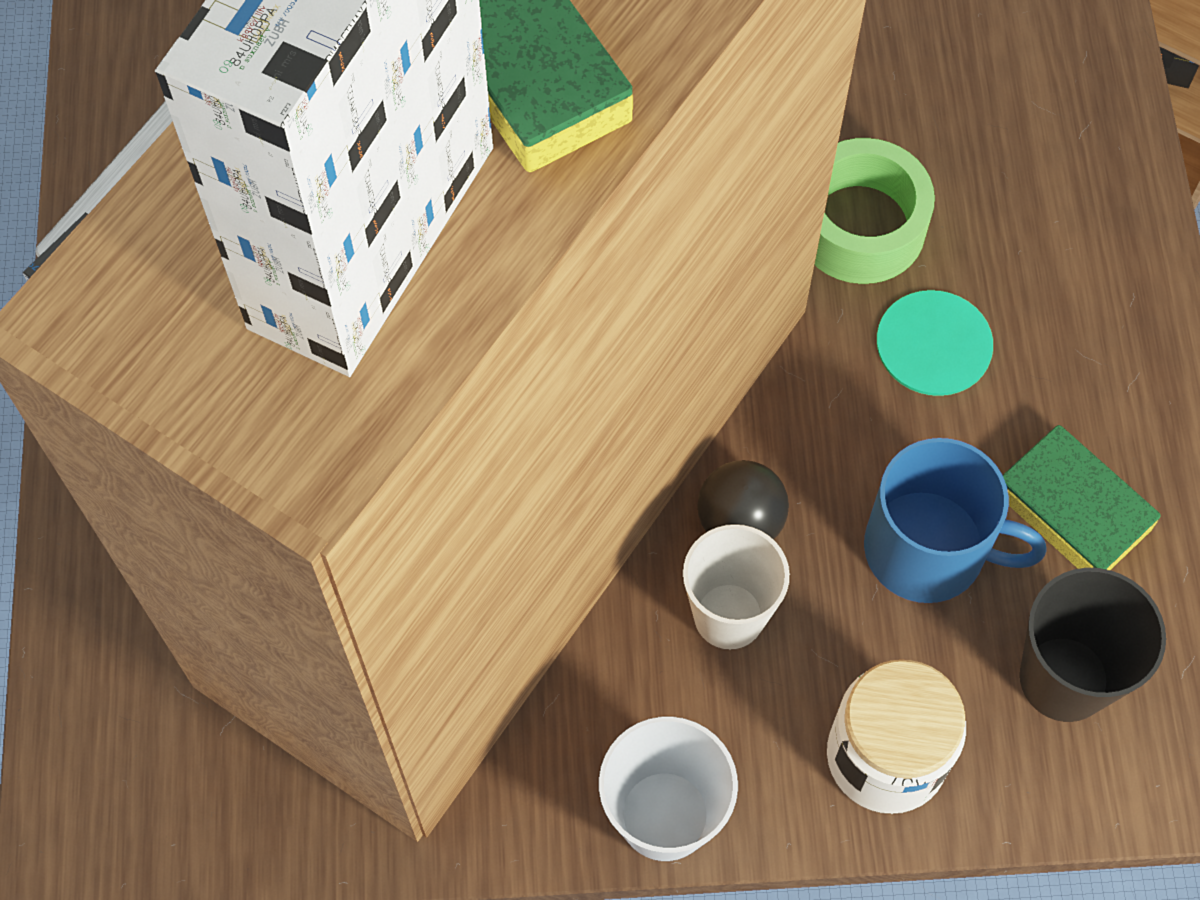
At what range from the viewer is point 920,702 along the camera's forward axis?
1.308 m

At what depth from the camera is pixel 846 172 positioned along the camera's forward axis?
1.567m

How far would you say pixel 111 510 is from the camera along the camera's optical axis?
1.060 meters

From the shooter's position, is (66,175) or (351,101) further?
(66,175)

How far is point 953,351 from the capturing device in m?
1.522

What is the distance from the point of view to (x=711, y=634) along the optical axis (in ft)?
4.584

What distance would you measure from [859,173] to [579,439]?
520mm

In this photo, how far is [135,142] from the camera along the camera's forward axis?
1.593m

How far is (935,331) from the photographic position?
1.530 metres

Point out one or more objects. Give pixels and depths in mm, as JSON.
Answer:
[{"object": "ball", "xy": [743, 498], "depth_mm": 1405}, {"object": "sponge", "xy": [549, 79], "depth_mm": 948}]

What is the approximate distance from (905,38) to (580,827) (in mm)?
720

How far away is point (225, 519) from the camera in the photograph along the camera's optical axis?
910mm

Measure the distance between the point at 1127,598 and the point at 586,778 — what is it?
1.298ft

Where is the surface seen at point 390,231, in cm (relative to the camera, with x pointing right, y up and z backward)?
(-9.4, 9.8, -88.0)

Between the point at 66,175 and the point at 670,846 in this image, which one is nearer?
the point at 670,846

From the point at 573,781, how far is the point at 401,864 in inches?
5.22

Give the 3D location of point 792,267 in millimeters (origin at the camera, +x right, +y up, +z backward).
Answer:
(138, 131, -1412)

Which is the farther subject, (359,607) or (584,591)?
(584,591)
